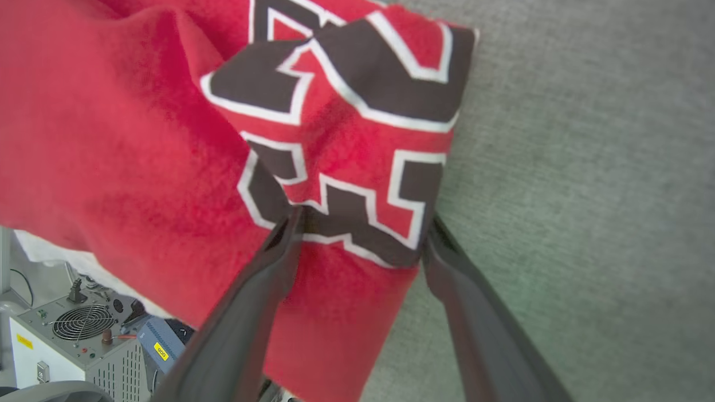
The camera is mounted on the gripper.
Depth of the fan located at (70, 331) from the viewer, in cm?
50.5 cm
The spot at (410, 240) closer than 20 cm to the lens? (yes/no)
yes
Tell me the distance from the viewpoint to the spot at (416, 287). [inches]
4.3 in
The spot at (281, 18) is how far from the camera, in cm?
8.7 cm
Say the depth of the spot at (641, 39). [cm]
7.3 cm
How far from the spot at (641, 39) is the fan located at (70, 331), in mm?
817 mm
